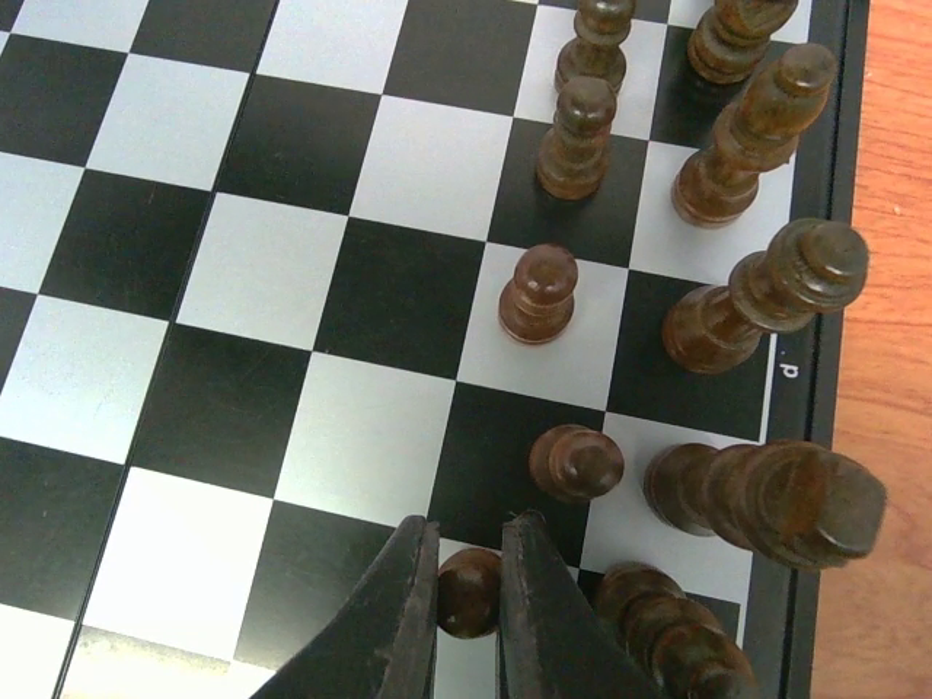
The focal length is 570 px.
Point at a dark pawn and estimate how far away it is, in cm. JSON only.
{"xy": [466, 594], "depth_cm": 9.1}
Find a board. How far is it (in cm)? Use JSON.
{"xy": [220, 291], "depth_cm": 12.6}
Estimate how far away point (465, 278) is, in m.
0.12
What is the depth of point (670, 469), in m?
0.10
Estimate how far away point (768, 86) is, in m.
0.09
